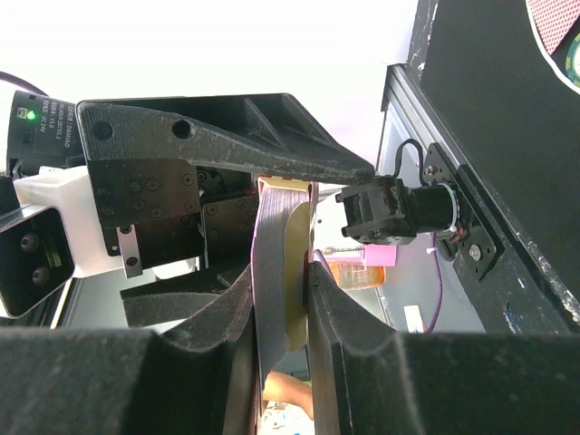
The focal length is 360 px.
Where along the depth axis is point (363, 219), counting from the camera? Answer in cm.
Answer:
43.9 cm.
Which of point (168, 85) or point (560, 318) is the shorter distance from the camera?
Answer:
Point (560, 318).
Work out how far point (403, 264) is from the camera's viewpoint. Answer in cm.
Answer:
72.1 cm.
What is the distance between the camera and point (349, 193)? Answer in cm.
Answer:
45.5 cm.
